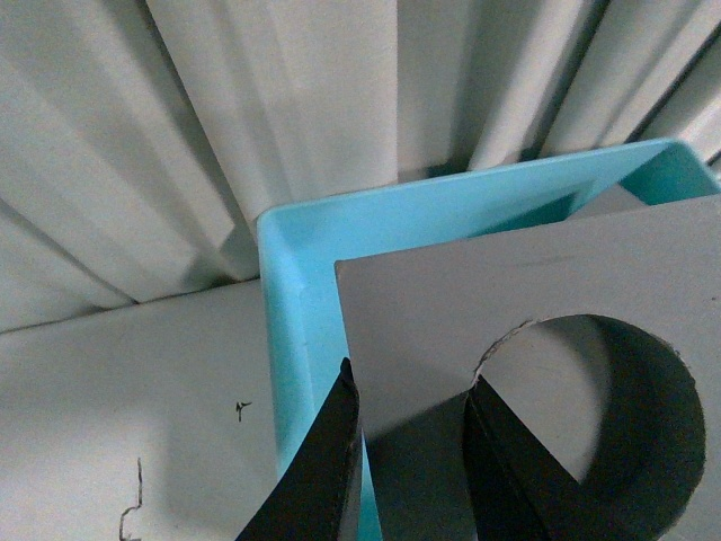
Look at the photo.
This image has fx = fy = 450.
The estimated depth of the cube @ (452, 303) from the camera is 9.2 centimetres.
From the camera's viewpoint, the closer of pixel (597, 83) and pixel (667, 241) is pixel (667, 241).
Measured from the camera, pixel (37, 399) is 36.1 centimetres away.
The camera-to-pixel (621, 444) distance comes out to 10.3 centimetres.
